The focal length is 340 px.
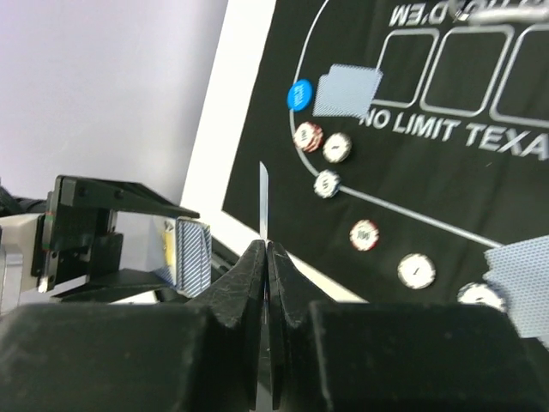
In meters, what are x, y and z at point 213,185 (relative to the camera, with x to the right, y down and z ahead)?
(-0.127, -0.041, 0.725)

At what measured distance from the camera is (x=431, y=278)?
38.2 centimetres

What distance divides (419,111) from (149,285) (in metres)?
0.364

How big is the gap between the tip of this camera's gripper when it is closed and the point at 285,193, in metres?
0.421

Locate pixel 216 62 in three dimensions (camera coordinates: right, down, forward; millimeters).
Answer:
(-125, -317, 749)

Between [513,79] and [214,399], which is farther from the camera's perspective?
[513,79]

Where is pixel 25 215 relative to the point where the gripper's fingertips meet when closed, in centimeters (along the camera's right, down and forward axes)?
(-19.0, -1.0, 11.1)

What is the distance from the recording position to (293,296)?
8.5 cm

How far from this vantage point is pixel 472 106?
0.368 metres

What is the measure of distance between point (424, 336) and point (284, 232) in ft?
1.747

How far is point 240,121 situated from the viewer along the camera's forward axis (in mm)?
671

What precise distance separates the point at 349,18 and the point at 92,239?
18.01 inches

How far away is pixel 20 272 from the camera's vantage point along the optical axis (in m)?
0.222

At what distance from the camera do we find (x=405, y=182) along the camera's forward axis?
16.45 inches

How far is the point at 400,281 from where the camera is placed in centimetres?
41.4

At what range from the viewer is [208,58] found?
2.621 ft

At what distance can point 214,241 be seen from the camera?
0.708 m

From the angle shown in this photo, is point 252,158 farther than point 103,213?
Yes

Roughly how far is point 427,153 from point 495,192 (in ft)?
0.282

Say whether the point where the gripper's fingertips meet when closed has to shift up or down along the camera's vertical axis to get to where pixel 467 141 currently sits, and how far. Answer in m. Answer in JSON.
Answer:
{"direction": "up", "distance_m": 0.089}

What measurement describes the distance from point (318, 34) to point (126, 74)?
0.410 metres

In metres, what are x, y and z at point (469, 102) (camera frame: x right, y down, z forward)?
(0.218, -0.113, 0.370)

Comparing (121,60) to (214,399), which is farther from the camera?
(121,60)

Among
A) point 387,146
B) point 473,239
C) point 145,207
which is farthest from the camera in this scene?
point 387,146

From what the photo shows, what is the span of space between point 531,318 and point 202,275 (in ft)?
1.019

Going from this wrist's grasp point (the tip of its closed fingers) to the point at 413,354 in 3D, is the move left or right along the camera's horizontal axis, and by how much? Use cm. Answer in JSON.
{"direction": "right", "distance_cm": 1.6}

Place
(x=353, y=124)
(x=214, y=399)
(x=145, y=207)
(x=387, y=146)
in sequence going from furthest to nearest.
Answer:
(x=353, y=124), (x=387, y=146), (x=145, y=207), (x=214, y=399)
